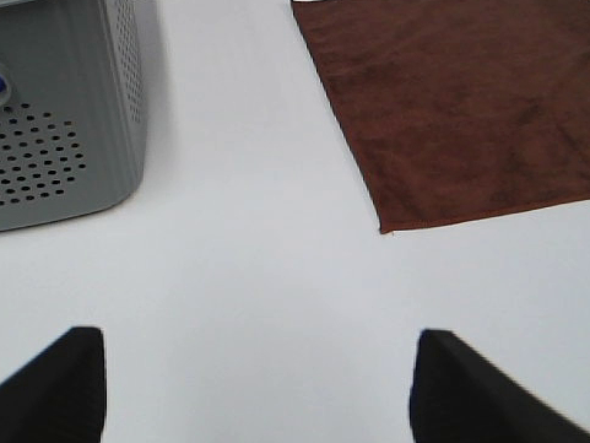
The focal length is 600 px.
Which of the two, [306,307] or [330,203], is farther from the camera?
[330,203]

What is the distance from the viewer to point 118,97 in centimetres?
40.1

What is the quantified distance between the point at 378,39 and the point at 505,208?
0.790 ft

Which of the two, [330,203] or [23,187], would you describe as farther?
[330,203]

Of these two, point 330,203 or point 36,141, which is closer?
point 36,141

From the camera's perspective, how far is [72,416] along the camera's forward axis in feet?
0.33

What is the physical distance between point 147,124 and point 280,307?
22.4 cm

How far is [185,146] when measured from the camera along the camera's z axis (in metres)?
0.52

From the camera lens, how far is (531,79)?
58.7cm

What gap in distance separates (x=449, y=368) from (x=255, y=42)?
1.841 ft

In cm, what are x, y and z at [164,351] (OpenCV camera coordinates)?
(-8.5, 8.5, 39.2)

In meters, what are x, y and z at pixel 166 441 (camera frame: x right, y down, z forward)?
(-0.076, 0.129, 0.355)

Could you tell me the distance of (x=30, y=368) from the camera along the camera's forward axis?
3.73 inches

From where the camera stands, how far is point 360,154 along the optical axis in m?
0.52

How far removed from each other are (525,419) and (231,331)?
328 millimetres

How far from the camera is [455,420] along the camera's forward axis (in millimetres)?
102

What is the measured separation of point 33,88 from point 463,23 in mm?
460

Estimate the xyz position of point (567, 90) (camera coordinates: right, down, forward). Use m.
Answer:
(0.251, -0.122, 0.578)

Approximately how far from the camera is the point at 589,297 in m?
0.43

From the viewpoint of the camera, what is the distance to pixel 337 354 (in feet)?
1.30

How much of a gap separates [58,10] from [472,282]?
0.32m
